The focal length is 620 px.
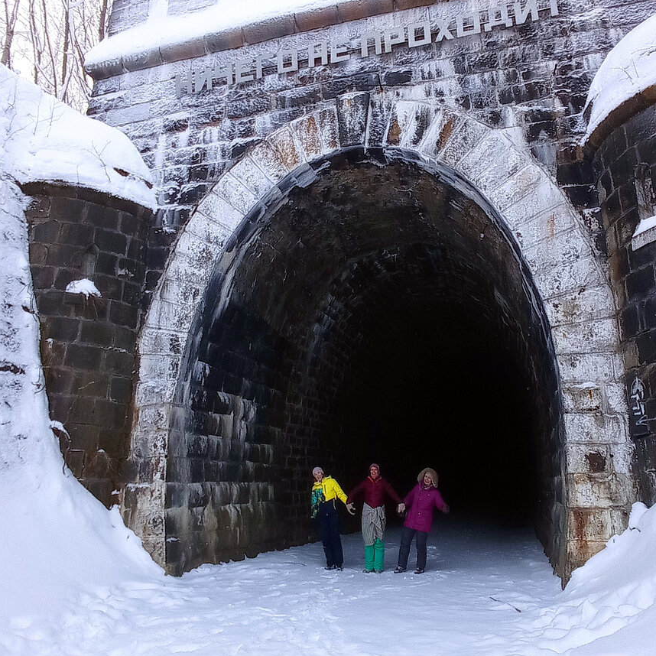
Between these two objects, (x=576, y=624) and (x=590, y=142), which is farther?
(x=590, y=142)

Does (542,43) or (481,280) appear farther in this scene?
(481,280)

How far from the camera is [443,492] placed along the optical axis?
51.7ft

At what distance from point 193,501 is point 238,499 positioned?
33.6 inches

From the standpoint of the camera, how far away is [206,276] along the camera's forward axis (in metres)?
6.15

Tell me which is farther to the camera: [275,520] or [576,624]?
[275,520]

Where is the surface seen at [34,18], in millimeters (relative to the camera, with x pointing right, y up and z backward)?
(-6354, 6711, -13913)

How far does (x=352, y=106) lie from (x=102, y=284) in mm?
2941

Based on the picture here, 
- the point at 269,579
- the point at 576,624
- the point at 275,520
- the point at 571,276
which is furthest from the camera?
the point at 275,520

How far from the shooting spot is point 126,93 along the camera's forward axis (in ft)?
23.2

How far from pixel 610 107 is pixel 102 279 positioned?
4720 mm

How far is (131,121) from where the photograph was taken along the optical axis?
6.92m

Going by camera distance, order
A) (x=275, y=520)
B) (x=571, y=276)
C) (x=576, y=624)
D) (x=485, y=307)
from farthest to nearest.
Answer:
(x=485, y=307)
(x=275, y=520)
(x=571, y=276)
(x=576, y=624)

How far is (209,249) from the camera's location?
20.2ft

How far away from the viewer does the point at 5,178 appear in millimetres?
5881

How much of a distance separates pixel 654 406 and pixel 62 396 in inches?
193

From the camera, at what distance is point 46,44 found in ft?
46.4

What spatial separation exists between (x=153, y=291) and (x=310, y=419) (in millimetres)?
3405

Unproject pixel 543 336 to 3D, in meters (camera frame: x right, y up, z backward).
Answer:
(1.97, -0.07, -5.56)

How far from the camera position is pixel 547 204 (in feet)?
16.8

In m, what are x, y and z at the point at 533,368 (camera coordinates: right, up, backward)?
(2.44, -0.48, -7.21)

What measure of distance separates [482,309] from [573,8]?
15.5 feet

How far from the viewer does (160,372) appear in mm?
6030
